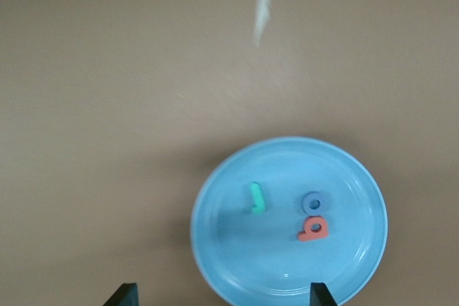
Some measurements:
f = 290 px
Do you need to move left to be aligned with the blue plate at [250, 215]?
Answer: no
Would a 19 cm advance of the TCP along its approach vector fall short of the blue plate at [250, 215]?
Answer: no
